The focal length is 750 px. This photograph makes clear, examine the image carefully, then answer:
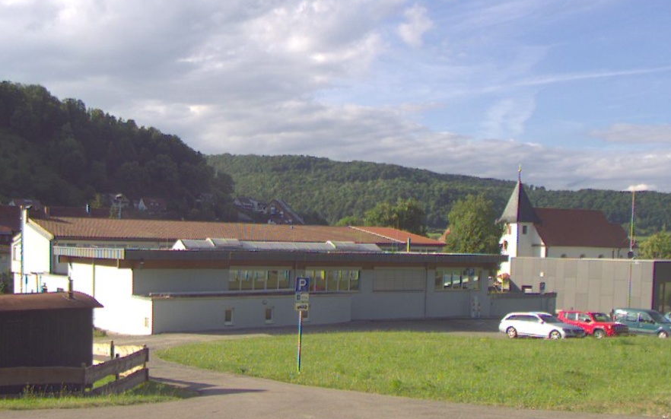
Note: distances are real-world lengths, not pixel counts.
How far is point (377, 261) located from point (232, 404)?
4571cm

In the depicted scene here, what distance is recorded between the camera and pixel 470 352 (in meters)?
25.1

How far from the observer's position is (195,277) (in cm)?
4703

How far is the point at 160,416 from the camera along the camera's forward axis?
9.31m

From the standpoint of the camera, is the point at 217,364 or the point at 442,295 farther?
the point at 442,295

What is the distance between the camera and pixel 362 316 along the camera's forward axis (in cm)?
5194

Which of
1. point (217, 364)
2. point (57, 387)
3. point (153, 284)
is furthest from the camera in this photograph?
point (153, 284)

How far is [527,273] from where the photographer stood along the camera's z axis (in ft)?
266

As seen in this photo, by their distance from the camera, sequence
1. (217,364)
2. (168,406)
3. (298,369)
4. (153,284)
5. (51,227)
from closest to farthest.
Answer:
1. (168,406)
2. (298,369)
3. (217,364)
4. (153,284)
5. (51,227)

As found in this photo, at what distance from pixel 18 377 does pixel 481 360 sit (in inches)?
538

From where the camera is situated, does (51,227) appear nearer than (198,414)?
No

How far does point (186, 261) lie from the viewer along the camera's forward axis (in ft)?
153

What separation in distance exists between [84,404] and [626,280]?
6917 centimetres

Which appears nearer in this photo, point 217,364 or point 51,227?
point 217,364

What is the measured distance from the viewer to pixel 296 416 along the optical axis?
935 cm

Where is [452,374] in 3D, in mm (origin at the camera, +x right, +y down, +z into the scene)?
(2455, 3422, 16618)

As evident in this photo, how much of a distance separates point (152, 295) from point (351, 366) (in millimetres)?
24176

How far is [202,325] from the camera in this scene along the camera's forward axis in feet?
139

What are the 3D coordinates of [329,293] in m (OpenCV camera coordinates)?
(-0.47, 5.45, 51.58)

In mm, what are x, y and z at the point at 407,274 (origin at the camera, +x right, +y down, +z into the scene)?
(5212, 4705, 58148)

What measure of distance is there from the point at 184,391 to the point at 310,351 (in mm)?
13514

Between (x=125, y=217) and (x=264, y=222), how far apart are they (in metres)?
15.1

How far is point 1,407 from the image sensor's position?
9.71 meters
